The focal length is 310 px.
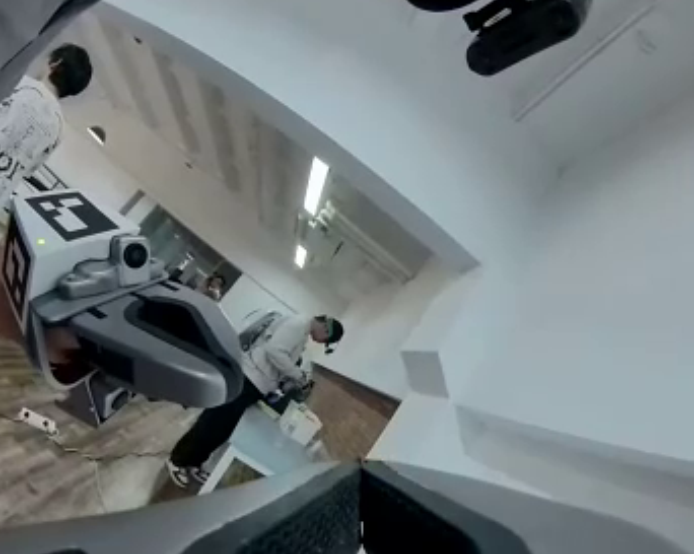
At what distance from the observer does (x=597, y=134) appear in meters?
1.391

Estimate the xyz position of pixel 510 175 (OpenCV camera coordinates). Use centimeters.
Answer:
(90.6, -59.3, 159.1)

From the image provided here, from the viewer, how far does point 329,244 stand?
4238 mm

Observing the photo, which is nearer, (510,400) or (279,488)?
(279,488)

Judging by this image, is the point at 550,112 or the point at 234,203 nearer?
the point at 550,112

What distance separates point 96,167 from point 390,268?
6548 millimetres

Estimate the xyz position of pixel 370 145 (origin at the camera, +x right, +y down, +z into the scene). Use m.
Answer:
(0.102, -0.605, 1.375)

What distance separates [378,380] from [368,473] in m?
2.322

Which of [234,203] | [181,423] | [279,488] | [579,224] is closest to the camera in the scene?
[279,488]

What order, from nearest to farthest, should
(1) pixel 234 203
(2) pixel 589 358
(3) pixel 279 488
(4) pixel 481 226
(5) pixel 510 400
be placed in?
(3) pixel 279 488 → (2) pixel 589 358 → (5) pixel 510 400 → (4) pixel 481 226 → (1) pixel 234 203

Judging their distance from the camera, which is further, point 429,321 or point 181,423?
point 181,423

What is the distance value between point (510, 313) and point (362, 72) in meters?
1.407

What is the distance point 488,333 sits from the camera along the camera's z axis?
4.004 ft

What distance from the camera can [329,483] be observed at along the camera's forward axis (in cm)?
8.4

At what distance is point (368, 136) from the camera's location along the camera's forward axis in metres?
1.384

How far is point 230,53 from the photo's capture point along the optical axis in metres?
1.328

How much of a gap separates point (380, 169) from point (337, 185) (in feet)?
6.708

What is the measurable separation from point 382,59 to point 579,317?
5.277 feet

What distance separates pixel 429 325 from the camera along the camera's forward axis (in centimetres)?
144.9

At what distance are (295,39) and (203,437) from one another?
98.81 inches

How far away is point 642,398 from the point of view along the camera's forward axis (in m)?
0.474

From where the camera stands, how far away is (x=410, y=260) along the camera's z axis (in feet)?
11.363

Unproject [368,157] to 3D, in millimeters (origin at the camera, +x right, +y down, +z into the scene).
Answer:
(92, -537, 1353)
